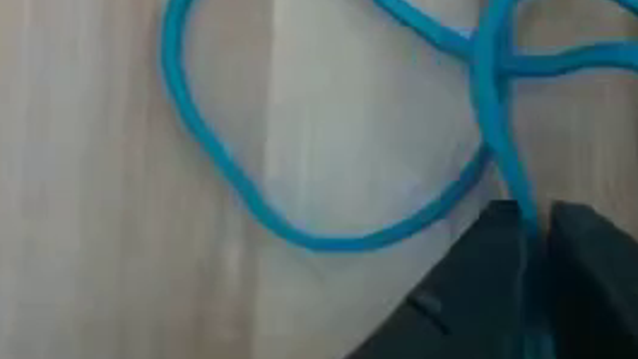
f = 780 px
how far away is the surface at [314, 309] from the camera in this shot 10.6 centimetres
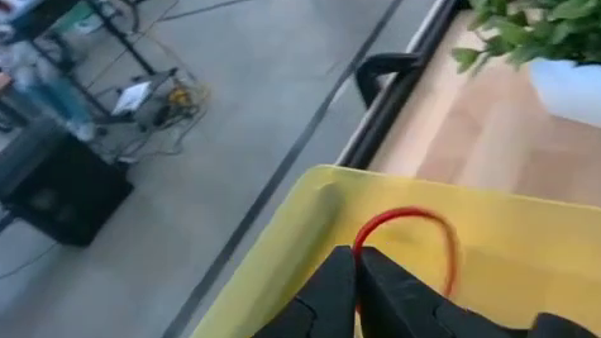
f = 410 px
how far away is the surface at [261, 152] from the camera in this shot 199.3 centimetres
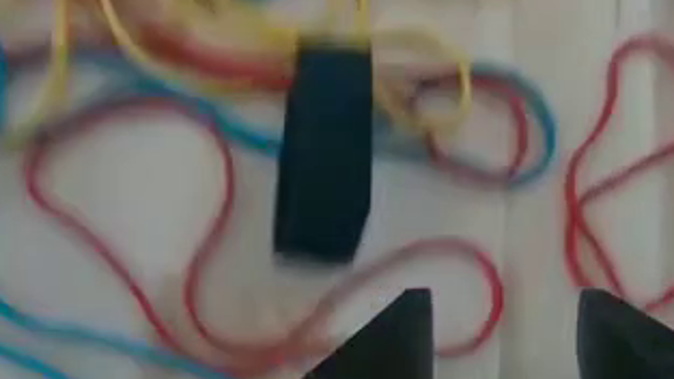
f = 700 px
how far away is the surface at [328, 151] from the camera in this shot 16.7 centimetres
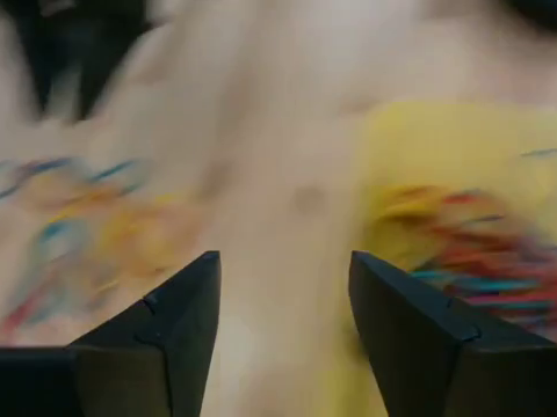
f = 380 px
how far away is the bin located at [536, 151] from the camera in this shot 25.4 centimetres
